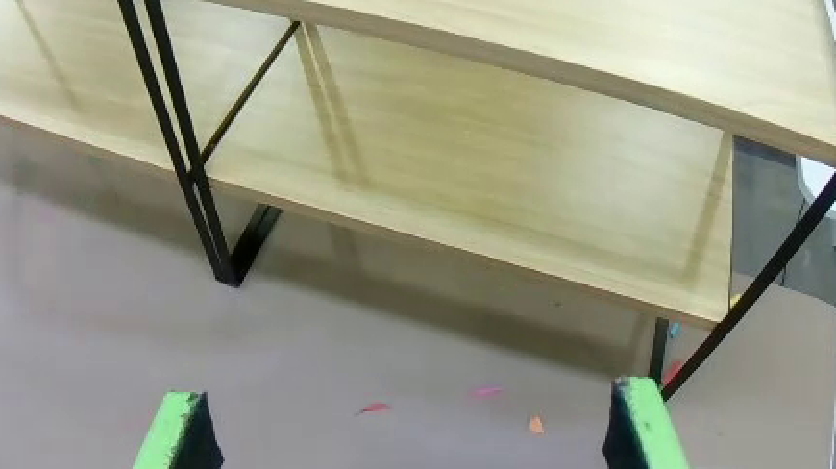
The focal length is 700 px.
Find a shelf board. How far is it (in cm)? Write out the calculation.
Position in the image: (600, 193)
Opposite edges: (251, 98), (732, 233)
Span in the image = √((732 - 251)² + (233 - 98)²) = 500 px
Real span ≈ 39.6 cm
Distance = focal length × real span / span in the image = 700 × 39.6 / 500 = 55.4 cm
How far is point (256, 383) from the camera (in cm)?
58.0
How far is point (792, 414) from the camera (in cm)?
55.8
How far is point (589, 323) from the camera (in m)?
0.62
